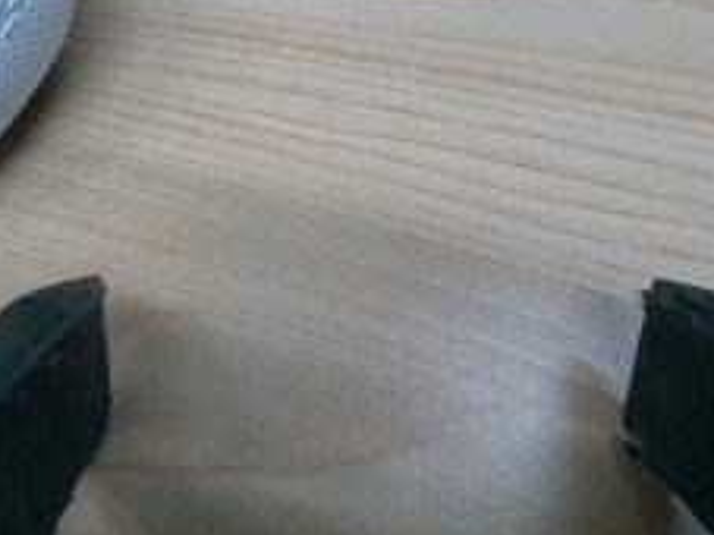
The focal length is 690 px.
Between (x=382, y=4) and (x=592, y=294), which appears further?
(x=382, y=4)

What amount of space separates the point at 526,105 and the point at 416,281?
0.05m

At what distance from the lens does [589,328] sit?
0.11 meters

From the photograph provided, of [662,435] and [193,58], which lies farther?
[193,58]

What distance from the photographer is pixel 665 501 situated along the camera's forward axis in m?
0.10

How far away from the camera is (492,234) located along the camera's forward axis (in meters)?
0.12

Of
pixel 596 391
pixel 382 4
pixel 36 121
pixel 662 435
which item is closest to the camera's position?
pixel 662 435

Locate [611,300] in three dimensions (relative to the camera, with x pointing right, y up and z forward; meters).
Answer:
(0.042, -0.006, 0.117)

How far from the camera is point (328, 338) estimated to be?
0.11 meters

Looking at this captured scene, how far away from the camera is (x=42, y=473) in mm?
70

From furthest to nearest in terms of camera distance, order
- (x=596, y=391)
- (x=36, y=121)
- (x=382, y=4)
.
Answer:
(x=382, y=4)
(x=36, y=121)
(x=596, y=391)

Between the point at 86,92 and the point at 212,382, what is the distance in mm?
67

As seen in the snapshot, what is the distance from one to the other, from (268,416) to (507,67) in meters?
0.09

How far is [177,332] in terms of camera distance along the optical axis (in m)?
0.11

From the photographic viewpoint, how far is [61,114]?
0.425ft

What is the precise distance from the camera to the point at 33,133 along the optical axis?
127 mm

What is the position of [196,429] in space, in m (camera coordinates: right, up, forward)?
(-0.024, -0.024, 0.101)

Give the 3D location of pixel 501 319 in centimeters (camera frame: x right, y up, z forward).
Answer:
(2.3, -0.9, 11.4)

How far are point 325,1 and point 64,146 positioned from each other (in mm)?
64

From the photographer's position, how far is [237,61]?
0.458 ft

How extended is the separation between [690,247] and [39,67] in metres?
0.12

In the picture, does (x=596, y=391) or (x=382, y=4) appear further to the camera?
(x=382, y=4)

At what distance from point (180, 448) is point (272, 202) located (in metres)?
0.05
